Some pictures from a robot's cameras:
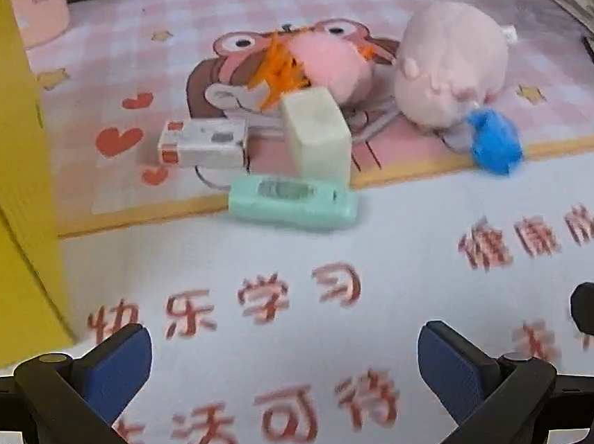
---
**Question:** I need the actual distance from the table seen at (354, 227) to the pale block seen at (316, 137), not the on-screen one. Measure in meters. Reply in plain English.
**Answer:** Taking depth into account, the table seen at (354, 227) and the pale block seen at (316, 137) are 0.052 m apart.

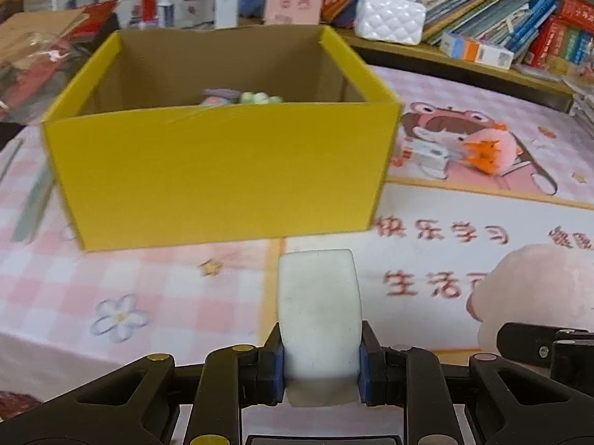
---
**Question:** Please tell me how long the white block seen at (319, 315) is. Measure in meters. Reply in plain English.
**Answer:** The maximum extent of the white block seen at (319, 315) is roughly 0.055 m.

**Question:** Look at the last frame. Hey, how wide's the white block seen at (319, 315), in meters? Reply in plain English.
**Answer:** The breadth of the white block seen at (319, 315) is about 0.026 m.

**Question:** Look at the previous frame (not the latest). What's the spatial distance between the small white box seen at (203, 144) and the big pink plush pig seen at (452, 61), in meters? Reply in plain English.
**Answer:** Straight-line distance, the small white box seen at (203, 144) to the big pink plush pig seen at (452, 61): 0.160 m.

